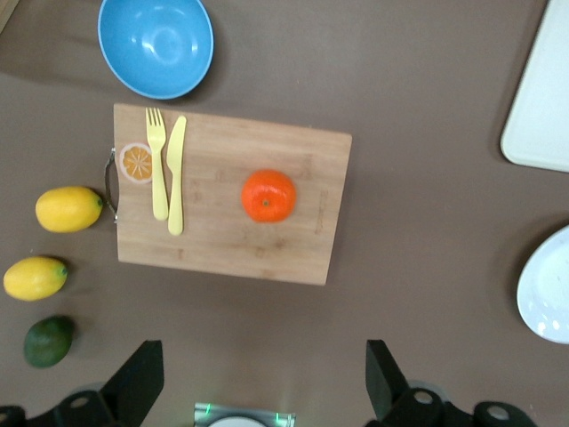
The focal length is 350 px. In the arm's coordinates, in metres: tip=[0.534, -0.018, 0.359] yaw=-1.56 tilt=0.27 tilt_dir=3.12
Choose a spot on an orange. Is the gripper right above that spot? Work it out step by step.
Orange: at (269, 191)
Spot straight below the gripper: (281, 182)
Gap right in the picture ≈ -0.014 m
Gap up in the picture ≈ -0.009 m
Picture right, in the arm's axes = (cos(yaw), sin(yaw)) = (cos(-1.56), sin(-1.56)) = (0.011, -1.000)
Picture up, in the arm's axes = (-sin(yaw), cos(yaw)) = (1.000, 0.011)
Move = gap right * picture right + gap up * picture up = -0.014 * (0.011, -1.000) + (-0.009) * (1.000, 0.011) = (-0.009, 0.014) m
New position = tip + move = (0.534, -0.018) + (-0.009, 0.014) = (0.525, -0.004) m
Length of the move = sqrt((-0.009)^2 + 0.014^2) = 0.017 m
Lined up (within 0.02 m)? 0.017 < 0.02, so yes
